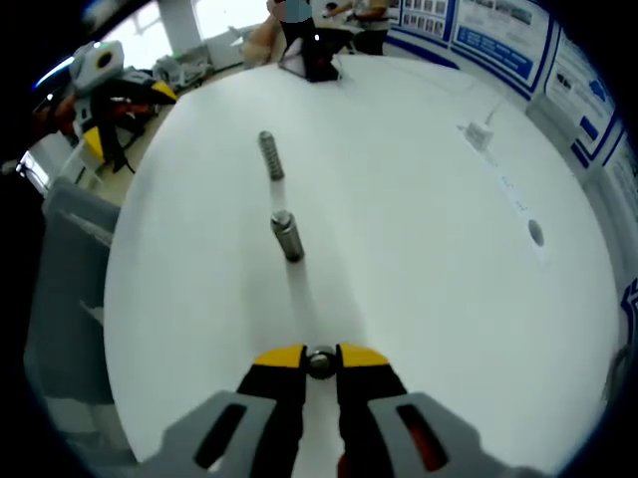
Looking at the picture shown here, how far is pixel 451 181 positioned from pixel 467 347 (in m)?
0.180

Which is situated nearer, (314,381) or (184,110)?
(314,381)

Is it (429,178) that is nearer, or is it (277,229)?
(277,229)

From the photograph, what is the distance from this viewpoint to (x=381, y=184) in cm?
20.3

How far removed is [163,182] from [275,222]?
24.2 cm

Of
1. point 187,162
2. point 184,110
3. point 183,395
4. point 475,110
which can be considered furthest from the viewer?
point 184,110

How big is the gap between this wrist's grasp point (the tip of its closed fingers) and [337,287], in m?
0.048

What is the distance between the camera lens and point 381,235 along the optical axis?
0.179 metres

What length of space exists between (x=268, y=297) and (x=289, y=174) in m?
0.130

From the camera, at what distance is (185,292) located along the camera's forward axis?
0.162 metres

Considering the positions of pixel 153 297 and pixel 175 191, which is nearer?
pixel 153 297

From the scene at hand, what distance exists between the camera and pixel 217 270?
171 millimetres

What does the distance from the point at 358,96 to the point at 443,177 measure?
220 millimetres

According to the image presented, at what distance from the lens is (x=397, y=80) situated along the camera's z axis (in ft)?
1.130

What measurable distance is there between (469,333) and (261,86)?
0.542 m

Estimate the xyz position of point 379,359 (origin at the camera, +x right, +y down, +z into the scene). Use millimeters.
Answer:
(26, 51, 82)

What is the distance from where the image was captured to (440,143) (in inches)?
9.27

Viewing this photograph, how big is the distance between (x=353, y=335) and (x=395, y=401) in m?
0.092

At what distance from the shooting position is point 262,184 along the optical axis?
21.0 cm

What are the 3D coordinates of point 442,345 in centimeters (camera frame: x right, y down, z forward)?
(9.7, 7.9, 13.6)

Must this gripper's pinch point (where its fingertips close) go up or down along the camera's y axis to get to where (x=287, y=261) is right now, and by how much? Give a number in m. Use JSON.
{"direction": "up", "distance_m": 0.050}

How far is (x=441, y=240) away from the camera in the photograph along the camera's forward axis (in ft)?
0.572

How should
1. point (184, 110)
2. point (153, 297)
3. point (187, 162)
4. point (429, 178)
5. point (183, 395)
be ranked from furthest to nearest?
1. point (184, 110)
2. point (187, 162)
3. point (429, 178)
4. point (153, 297)
5. point (183, 395)

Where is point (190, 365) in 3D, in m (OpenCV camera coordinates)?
(-0.115, 0.104, 0.134)

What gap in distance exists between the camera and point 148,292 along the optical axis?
16.2 cm

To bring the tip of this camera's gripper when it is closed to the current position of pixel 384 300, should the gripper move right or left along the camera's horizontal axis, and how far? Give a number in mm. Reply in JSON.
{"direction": "right", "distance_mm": 44}

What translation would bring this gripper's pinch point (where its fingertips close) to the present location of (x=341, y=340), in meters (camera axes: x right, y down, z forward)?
(0.010, 0.007, 0.018)
